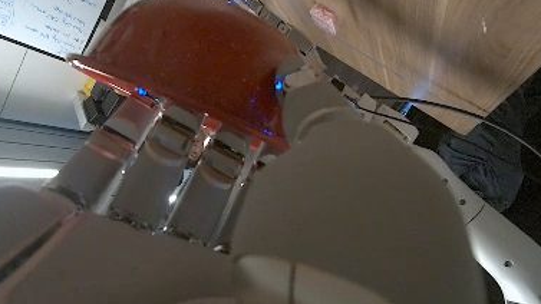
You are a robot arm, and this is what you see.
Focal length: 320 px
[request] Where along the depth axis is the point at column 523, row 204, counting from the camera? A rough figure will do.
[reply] Looks like 192 centimetres.
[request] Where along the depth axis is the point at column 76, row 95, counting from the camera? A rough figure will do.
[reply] Looks like 256 centimetres.
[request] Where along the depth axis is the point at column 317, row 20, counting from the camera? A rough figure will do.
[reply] Looks like 72 centimetres.
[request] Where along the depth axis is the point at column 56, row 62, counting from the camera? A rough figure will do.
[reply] Looks like 230 centimetres.
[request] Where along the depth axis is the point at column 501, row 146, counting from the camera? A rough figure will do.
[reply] Looks like 157 centimetres.
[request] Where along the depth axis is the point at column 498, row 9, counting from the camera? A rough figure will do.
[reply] Looks like 33 centimetres.
